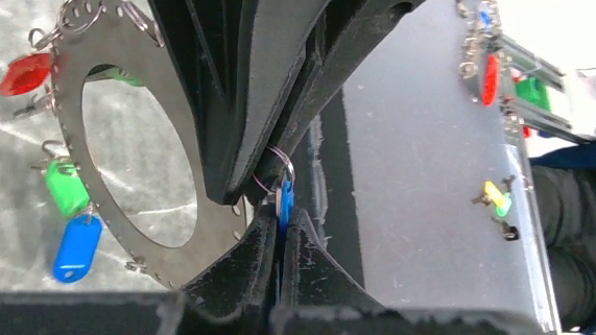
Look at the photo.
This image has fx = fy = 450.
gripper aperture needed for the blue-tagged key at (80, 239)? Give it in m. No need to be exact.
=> Maybe 0.02 m.
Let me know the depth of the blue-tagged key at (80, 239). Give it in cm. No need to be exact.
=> That's 28 cm.
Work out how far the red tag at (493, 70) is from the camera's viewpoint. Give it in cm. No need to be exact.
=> Around 77 cm.
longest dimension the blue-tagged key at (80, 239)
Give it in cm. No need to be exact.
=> It's about 4 cm long.
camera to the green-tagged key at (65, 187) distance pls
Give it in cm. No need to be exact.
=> 29 cm or so.
